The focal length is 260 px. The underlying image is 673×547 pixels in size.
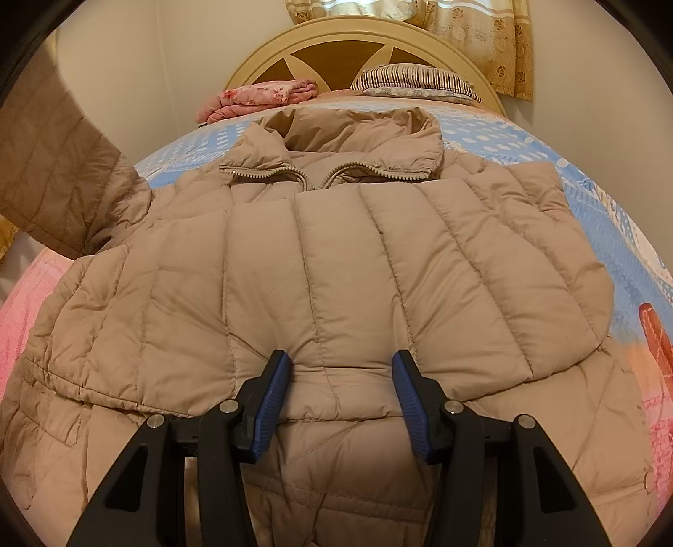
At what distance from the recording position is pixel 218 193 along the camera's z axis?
23.0 centimetres

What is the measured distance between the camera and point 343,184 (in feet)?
0.744

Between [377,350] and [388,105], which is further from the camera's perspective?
[388,105]

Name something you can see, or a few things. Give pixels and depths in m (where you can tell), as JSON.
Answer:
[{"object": "bed", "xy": [510, 142], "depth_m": 0.397}, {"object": "headboard", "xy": [361, 38]}]

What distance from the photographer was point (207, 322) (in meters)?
0.116

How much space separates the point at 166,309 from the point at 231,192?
0.156m

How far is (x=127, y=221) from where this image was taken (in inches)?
7.97

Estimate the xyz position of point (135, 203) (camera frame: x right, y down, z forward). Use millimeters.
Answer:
(-239, -103, 220)

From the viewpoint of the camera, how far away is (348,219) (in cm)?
14.9

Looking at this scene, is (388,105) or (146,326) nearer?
(146,326)

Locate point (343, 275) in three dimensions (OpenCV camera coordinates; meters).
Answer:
(0.002, -0.007, 0.127)

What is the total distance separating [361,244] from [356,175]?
124 mm

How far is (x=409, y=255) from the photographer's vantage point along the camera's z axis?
13.0cm

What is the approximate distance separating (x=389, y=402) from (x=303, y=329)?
0.050 meters

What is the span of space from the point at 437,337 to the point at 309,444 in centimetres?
7.0

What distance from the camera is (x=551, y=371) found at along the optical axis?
0.277 feet

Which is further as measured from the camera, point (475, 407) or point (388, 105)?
point (388, 105)

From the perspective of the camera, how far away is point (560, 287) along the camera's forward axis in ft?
0.325
